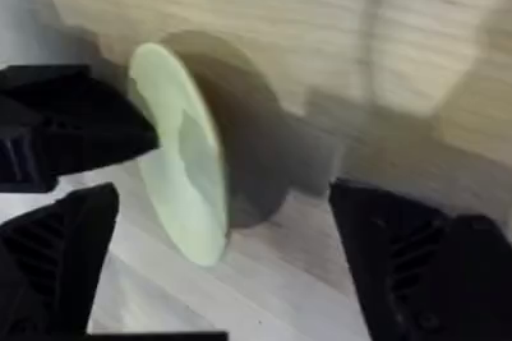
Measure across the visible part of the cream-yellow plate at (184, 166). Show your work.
Real span ≈ 11.2 cm
Edges: (165, 47), (195, 262)
Apparent span = sqrt((195 - 165)^2 + (262 - 47)^2) = 217 px
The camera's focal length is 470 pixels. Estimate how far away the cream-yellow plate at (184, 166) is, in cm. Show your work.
Distance = focal length * real span / apparent span = 470 * 11.2 / 217 = 24.3 cm
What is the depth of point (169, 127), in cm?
24.6
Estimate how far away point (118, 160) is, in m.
0.25
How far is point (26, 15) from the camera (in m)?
0.32
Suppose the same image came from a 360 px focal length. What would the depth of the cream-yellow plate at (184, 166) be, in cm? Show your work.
Distance = focal length * real span / apparent span = 360 * 11.2 / 217 = 18.6 cm
